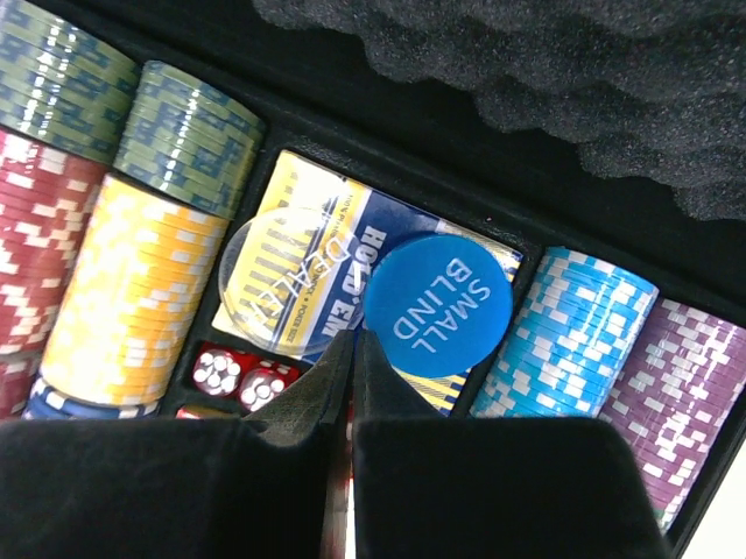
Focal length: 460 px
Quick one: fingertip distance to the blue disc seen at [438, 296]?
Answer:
roughly 31 millimeters
